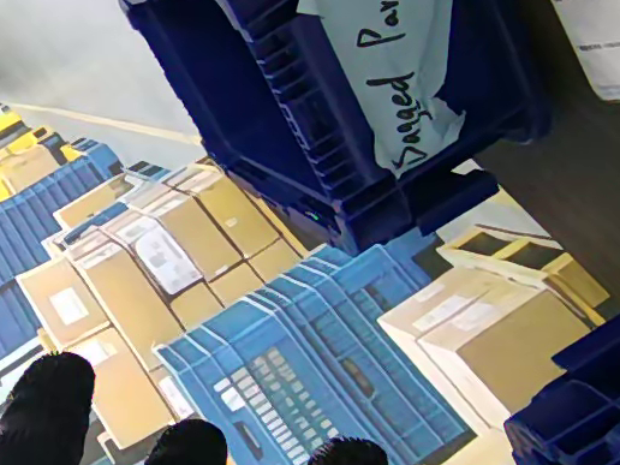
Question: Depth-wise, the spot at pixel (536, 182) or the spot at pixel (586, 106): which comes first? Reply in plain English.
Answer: The spot at pixel (586, 106), by the look of it.

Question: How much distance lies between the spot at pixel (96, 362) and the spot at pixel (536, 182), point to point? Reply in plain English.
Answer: Looks like 360 millimetres.

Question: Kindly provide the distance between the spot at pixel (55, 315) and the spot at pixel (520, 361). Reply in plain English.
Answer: 389 millimetres or so.

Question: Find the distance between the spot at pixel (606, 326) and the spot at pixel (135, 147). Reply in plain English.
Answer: That's roughly 442 millimetres.

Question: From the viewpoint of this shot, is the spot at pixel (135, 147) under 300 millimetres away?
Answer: nope

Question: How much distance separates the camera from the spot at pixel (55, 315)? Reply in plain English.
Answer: 557 millimetres, roughly.

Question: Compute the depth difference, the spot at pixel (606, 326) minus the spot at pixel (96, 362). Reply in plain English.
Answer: Around -150 millimetres, I think.

